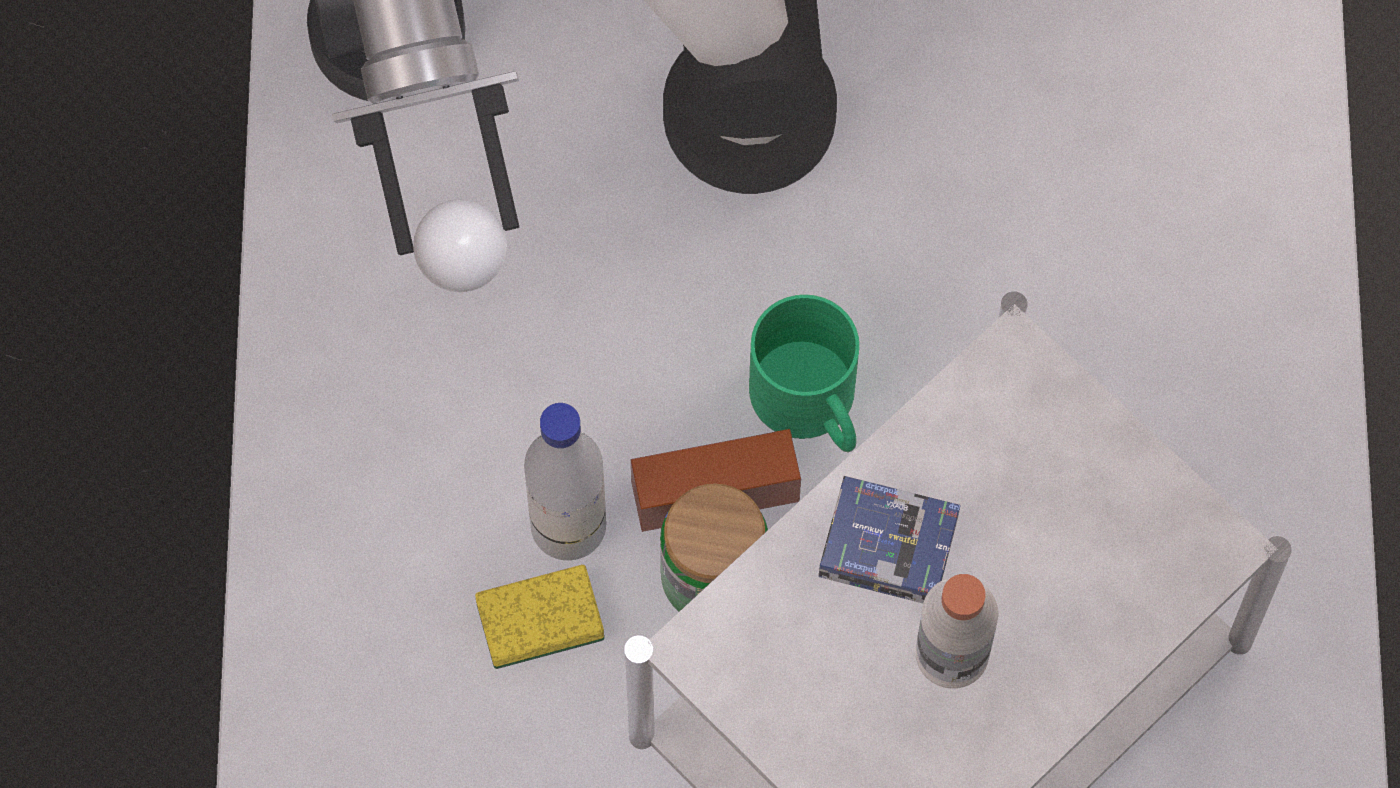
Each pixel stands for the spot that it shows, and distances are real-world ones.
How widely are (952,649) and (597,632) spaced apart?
404 mm

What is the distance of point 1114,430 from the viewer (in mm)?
3052

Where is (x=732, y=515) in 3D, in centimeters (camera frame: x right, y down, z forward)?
(2.5, 9.3, 314.9)

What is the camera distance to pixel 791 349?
331.3 cm

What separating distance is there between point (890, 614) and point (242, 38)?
1448mm

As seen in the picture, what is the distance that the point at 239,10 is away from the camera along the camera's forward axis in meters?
4.219

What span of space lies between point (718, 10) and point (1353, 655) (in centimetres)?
70.9

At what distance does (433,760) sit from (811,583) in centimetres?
37.1

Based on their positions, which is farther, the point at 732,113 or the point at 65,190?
the point at 65,190

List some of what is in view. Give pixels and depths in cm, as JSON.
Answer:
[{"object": "ball", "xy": [459, 245], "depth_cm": 292.1}]

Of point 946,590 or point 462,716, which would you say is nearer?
point 946,590

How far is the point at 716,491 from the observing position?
315.6cm

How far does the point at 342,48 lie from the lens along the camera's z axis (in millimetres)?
3309

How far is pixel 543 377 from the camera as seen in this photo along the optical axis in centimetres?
330.8

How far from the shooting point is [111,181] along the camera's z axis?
163.40 inches

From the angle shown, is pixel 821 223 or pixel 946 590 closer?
pixel 946 590

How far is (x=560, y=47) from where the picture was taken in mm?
3413

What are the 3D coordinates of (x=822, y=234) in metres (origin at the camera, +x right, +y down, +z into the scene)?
(0.100, -0.130, 3.353)
